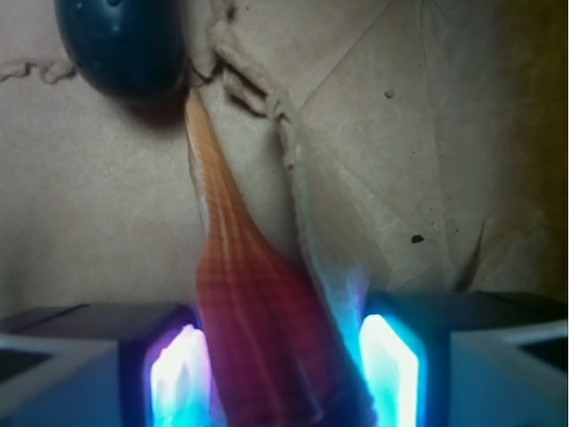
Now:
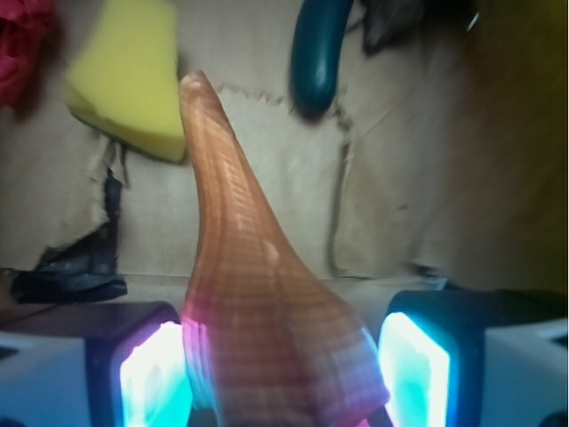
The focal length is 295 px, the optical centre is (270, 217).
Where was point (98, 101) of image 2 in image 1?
out of view
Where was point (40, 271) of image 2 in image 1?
out of view
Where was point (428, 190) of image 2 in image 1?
[464, 203]
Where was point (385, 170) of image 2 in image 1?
[367, 178]
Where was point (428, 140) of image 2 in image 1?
[448, 93]
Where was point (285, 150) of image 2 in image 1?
[109, 185]
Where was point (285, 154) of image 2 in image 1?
[111, 194]
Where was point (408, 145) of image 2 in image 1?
[409, 112]
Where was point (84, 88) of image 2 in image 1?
out of view
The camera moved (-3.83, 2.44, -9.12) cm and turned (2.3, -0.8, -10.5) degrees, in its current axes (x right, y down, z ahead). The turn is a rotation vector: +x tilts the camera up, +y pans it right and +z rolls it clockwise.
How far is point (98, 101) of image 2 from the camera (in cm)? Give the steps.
In image 1: out of view, so can't triangulate
Estimated depth ≈ 9.8 cm
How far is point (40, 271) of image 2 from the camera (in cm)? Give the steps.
In image 1: out of view, so can't triangulate
Estimated depth ≈ 12.2 cm
